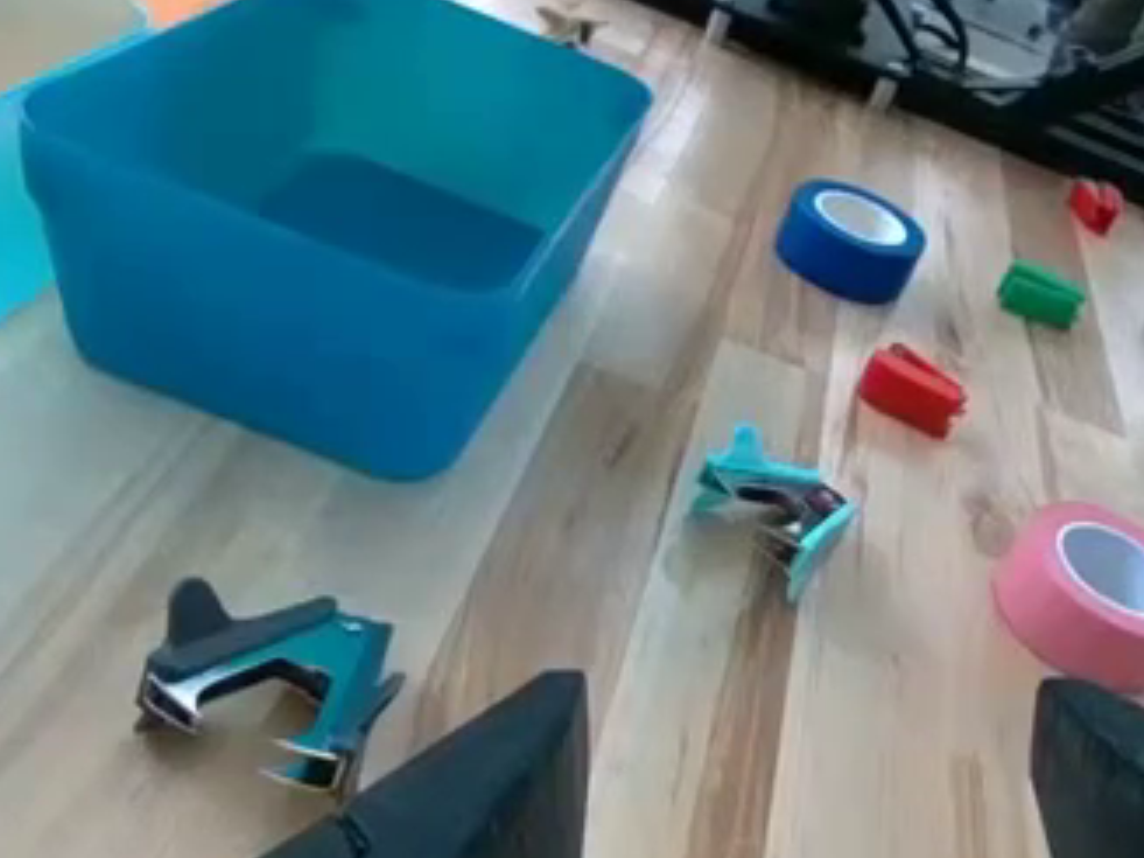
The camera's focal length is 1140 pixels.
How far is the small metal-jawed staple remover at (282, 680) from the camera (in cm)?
23.0
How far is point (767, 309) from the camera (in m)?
0.458
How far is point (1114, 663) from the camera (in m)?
0.342
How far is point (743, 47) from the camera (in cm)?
68.7
